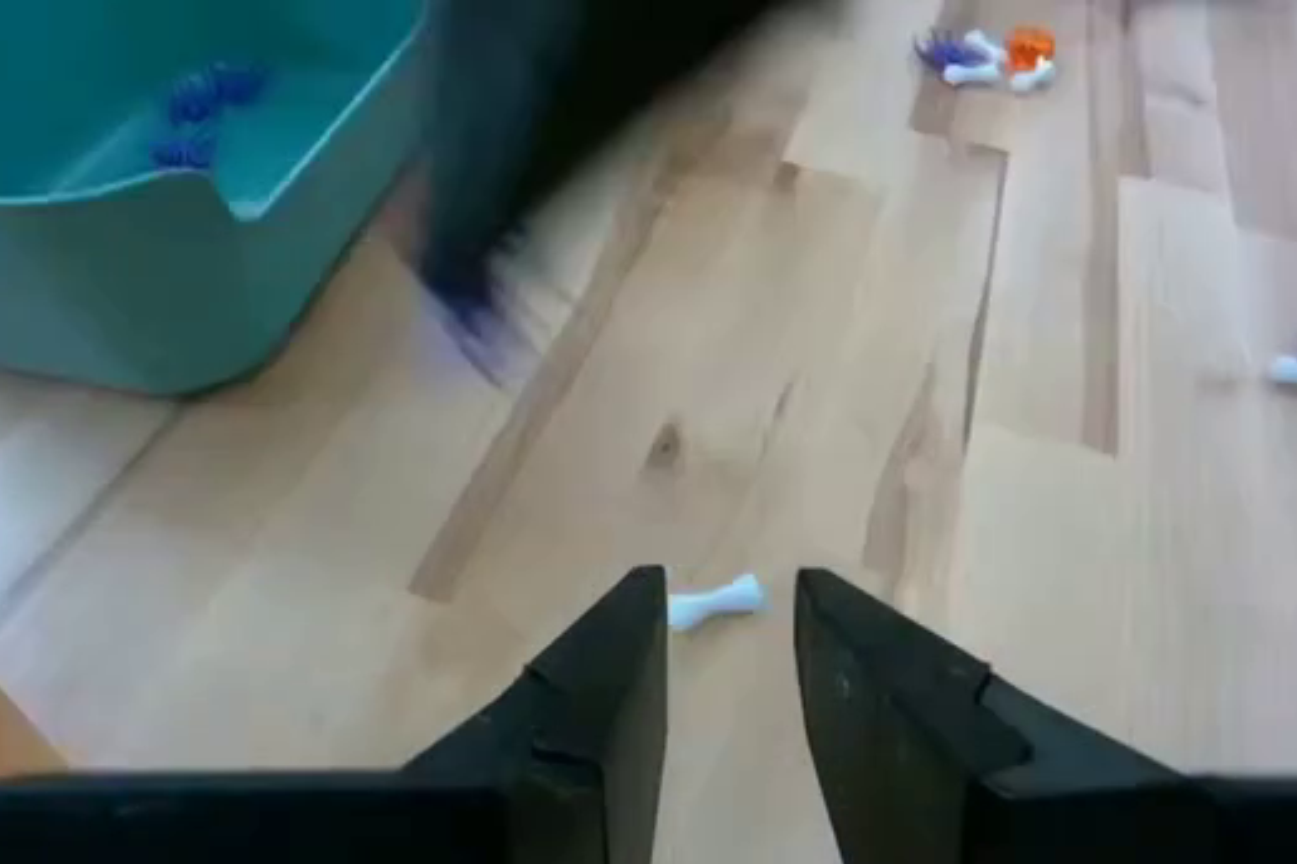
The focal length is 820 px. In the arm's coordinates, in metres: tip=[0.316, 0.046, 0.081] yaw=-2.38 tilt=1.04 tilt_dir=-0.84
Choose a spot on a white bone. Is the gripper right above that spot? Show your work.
White bone: at (716, 600)
Going straight down, the gripper lands at: (690, 808)
Gap right in the picture ≈ 0.007 m
Gap up in the picture ≈ 0.050 m
Picture right, in the arm's axes = (cos(yaw), sin(yaw)) = (cos(-2.38), sin(-2.38)) = (-0.724, -0.690)
Picture up, in the arm's axes = (-sin(yaw), cos(yaw)) = (0.690, -0.724)
Move = gap right × picture right + gap up × picture up = 0.007 × (-0.724, -0.690) + 0.050 × (0.690, -0.724) = (0.029, -0.041) m
New position = tip + move = (0.316, 0.046) + (0.029, -0.041) = (0.345, 0.005) m
Length of the move = √(0.029² + (-0.041)²) = 0.050 m
Lined up (within 0.02 m)? 0.050 ≥ 0.02, so no
